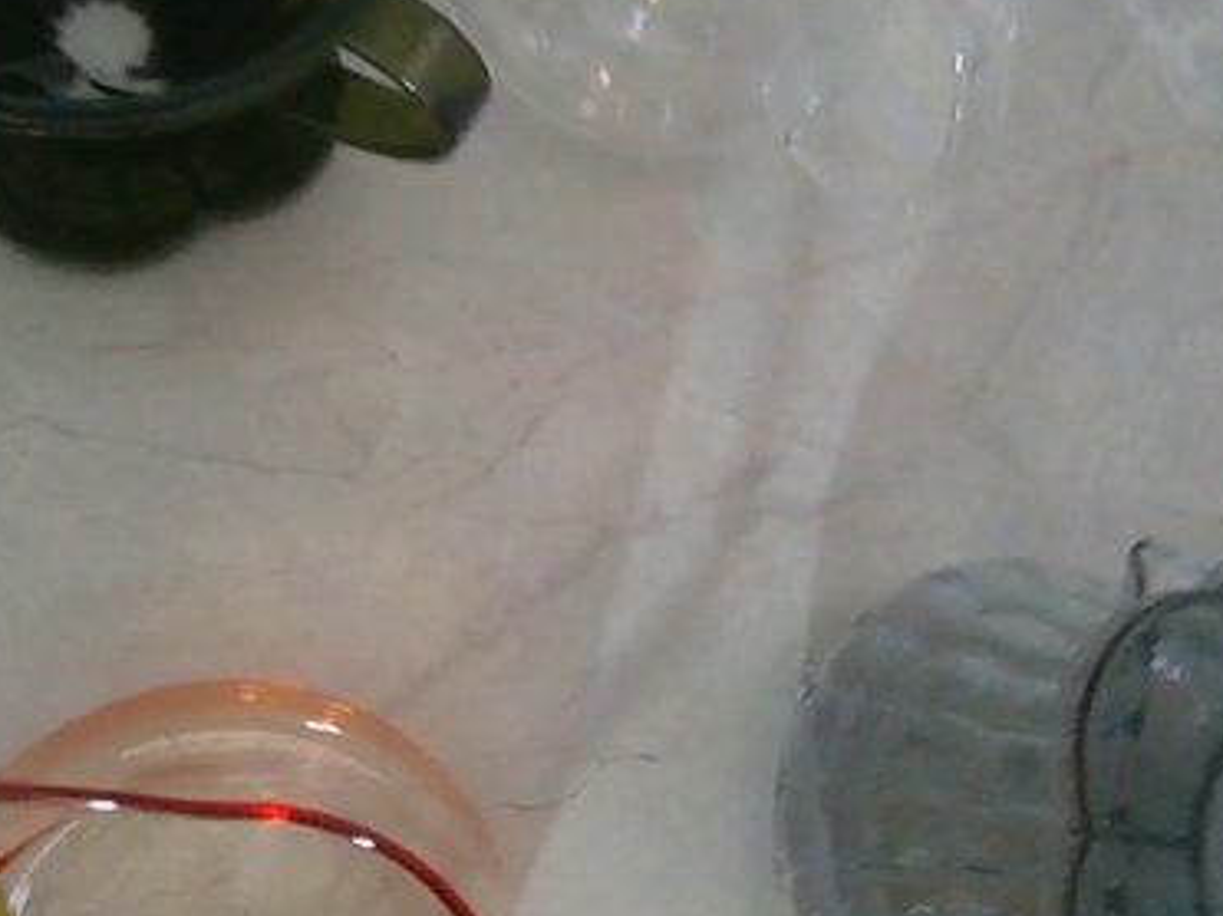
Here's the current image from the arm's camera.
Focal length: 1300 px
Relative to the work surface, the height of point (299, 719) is 0.0cm.
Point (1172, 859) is 10.0cm above the work surface.
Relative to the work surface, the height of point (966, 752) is 5.7cm.
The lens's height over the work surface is 25.7cm.
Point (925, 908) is 5.1cm above the work surface.
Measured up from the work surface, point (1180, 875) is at 10.0cm.
